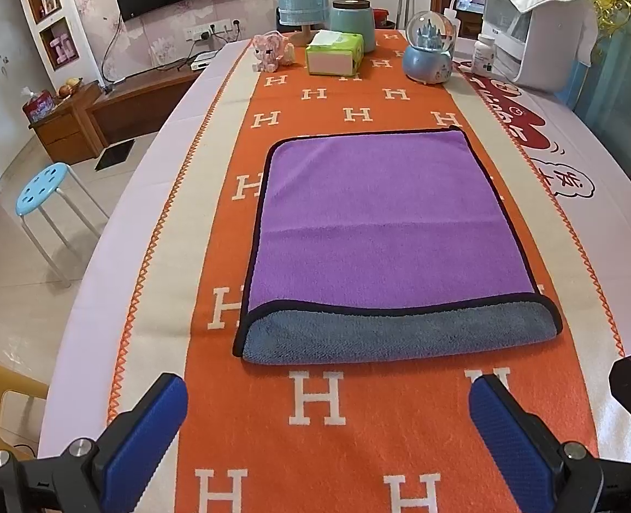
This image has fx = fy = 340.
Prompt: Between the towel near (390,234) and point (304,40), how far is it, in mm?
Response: The distance is about 728 millimetres.

